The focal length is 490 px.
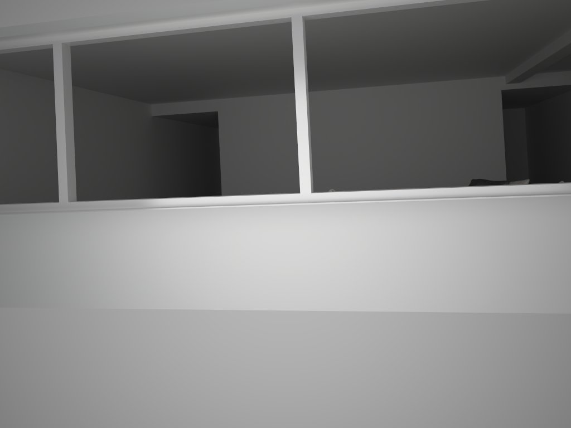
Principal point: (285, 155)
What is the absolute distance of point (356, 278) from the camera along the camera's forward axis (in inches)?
147

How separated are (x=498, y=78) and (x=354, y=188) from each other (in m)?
3.16

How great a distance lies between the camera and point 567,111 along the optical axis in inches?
369

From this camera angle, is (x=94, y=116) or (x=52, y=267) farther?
(x=94, y=116)

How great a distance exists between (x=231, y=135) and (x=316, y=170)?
1803 mm

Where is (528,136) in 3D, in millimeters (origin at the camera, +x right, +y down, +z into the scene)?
(5947, -462, 12024)

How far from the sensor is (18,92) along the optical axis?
632 cm

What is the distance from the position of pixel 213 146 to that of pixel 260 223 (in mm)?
9629

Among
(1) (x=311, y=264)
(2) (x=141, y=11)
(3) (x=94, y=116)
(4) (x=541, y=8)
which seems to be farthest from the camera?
(3) (x=94, y=116)

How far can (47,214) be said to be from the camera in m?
4.29

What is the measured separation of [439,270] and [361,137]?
5572 mm

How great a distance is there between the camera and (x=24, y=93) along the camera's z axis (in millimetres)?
6416

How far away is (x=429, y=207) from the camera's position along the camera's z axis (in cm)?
364

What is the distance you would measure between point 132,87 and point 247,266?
485 cm

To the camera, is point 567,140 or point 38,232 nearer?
point 38,232

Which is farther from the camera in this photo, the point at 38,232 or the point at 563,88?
the point at 563,88

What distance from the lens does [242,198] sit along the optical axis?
3601 mm

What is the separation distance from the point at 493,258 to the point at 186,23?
9.33 feet

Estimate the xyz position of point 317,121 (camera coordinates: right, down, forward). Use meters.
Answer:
(0.60, -0.63, 9.23)

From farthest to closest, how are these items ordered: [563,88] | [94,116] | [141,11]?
[563,88]
[94,116]
[141,11]

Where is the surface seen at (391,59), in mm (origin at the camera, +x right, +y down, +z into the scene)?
(1431, -1298, 6651)

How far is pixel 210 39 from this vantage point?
5.18 meters

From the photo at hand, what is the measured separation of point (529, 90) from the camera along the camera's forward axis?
877 centimetres
